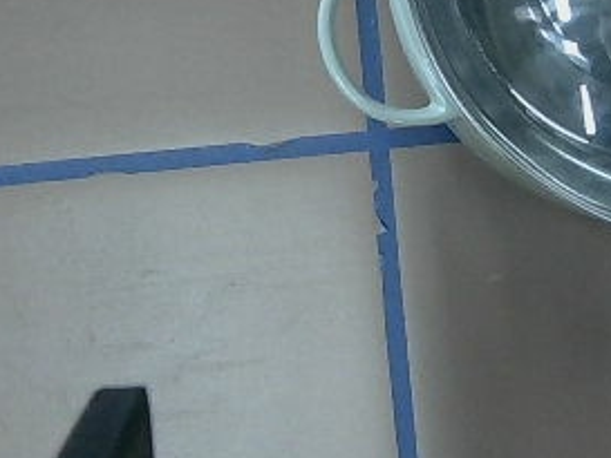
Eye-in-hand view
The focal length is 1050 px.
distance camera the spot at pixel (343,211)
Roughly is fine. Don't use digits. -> fifty-one centimetres
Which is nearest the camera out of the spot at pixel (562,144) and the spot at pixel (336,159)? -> the spot at pixel (562,144)
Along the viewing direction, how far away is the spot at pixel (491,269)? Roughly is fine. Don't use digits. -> fifty-one centimetres
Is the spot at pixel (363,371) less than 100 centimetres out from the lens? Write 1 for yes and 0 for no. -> 1
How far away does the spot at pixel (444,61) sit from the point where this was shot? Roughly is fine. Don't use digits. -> thirty-seven centimetres
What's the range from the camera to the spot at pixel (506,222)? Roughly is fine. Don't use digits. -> fifty-one centimetres
